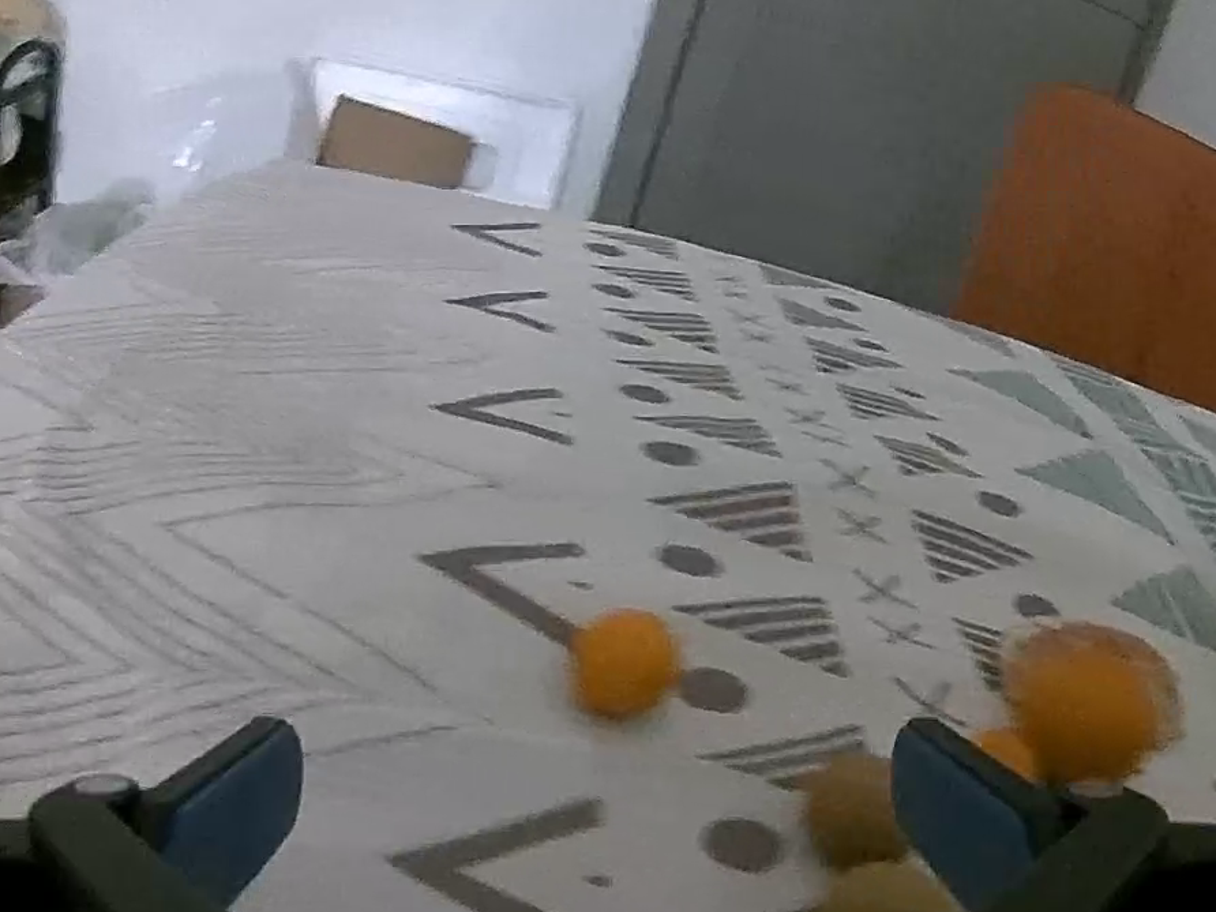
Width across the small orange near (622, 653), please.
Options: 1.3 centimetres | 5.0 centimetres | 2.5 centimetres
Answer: 2.5 centimetres
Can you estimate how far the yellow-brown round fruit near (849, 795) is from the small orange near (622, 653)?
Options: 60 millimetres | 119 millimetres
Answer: 60 millimetres
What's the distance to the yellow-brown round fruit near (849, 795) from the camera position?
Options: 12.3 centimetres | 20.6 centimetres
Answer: 20.6 centimetres
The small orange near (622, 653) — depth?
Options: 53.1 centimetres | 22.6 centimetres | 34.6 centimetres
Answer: 22.6 centimetres
